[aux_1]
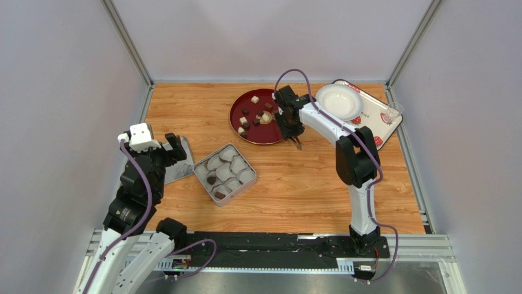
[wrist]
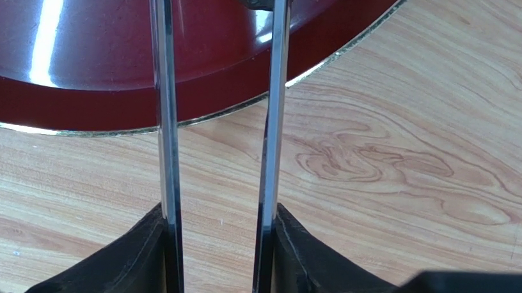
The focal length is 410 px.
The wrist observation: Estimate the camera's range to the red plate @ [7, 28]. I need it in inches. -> It's about 6.2 inches away.
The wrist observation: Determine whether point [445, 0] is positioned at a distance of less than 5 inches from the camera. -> no
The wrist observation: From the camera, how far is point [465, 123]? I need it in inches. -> Estimated at 8.2 inches.
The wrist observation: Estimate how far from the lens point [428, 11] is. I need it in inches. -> 7.1 inches.
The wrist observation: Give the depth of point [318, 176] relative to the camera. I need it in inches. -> I'd estimate 8.3 inches.
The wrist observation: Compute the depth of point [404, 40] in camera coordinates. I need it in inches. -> Point [404, 40] sits about 7.3 inches away.
